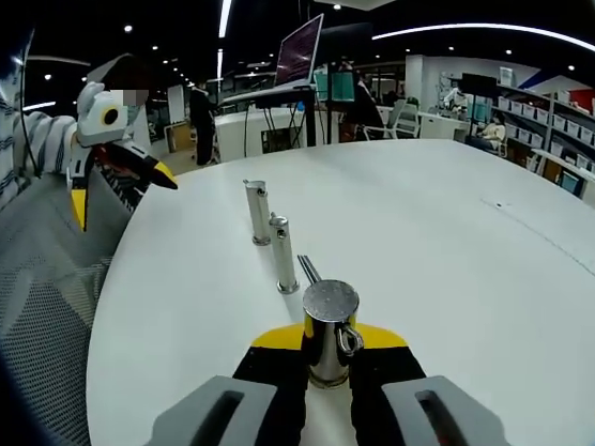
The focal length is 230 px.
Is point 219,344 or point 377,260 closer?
point 219,344

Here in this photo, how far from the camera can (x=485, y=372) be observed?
8.6 cm

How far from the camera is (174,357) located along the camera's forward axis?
12.6cm

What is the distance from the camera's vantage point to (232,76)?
15.146ft

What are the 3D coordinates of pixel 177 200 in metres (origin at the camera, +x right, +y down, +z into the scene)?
(-0.220, -0.041, 0.371)

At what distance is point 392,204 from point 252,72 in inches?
233.99

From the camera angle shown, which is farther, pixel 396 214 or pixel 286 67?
pixel 286 67

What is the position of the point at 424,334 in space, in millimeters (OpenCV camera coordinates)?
(89, 80, 129)

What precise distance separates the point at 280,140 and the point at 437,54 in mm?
5324

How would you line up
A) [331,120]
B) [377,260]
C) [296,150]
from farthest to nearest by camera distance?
1. [331,120]
2. [296,150]
3. [377,260]

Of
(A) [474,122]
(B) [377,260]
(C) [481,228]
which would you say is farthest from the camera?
(A) [474,122]

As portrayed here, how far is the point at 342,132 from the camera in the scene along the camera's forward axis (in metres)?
2.27

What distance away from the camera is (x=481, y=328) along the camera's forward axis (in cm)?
11.7

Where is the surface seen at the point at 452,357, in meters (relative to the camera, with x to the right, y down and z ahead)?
(0.103, 0.092, 0.107)

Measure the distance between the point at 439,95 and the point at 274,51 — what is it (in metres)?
4.39

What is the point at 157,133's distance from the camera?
4.74 metres

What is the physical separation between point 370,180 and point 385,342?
34.1cm

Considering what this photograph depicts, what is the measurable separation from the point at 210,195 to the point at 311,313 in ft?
1.16

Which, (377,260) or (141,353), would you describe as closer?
(141,353)

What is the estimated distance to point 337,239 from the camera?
0.24 metres

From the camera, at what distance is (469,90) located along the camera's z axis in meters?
2.32

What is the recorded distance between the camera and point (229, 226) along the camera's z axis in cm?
28.0

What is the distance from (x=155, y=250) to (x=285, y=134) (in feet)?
7.64
